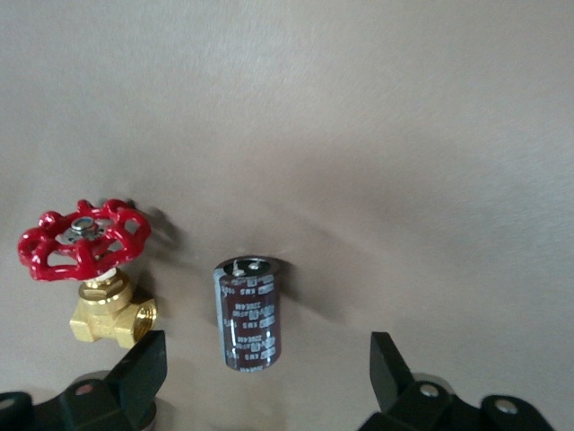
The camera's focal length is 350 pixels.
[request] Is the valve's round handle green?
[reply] No, it's red.
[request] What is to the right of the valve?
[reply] A dark cylindrical capacitor is to the right of the valve.
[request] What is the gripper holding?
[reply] Nothing, it looks empty.
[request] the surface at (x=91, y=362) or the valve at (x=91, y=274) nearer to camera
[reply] The valve at (x=91, y=274).
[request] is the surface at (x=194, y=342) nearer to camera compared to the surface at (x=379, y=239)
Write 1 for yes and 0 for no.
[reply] 0
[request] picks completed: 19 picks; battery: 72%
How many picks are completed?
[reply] 19 picks have been completed.
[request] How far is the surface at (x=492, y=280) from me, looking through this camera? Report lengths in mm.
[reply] About 159 millimeters.
